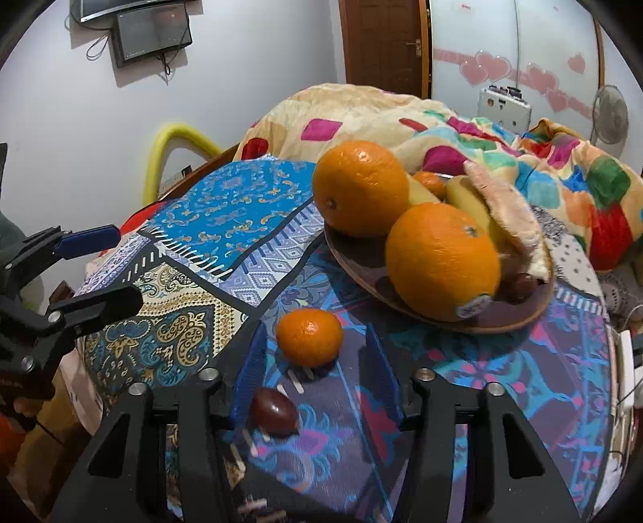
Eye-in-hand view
1. At what distance from the camera does pixel (287, 310) appear? No need to be exact.
153 millimeters
2. Which is more close to camera, pixel (239, 116) or pixel (263, 356)?
pixel (263, 356)
3. Give an estimate of the distance between pixel (239, 116) and pixel (287, 310). No need to be exact.
1605 millimeters
4. Guess how far pixel (275, 56) is from the lens. No need to be exact.
1341 millimeters
